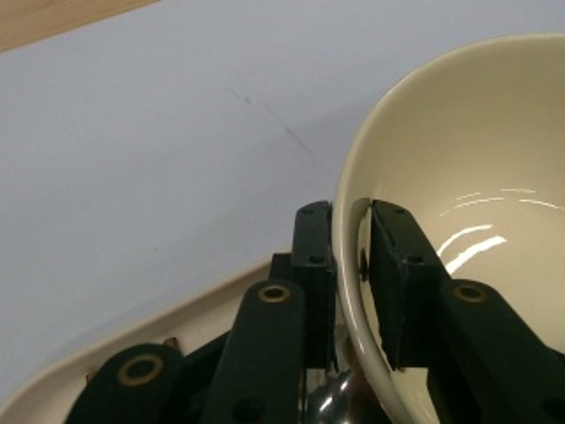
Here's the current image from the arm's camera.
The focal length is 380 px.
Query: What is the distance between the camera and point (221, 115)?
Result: 18.4 cm
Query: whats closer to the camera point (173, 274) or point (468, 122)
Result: point (468, 122)
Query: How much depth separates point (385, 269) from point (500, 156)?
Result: 3.7 cm
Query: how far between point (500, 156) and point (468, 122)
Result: 2.2 cm
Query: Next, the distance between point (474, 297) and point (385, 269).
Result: 1.9 cm
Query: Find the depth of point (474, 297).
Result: 6.4 cm
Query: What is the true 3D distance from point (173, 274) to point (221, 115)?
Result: 7.9 cm
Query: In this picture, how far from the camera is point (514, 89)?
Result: 9.6 cm
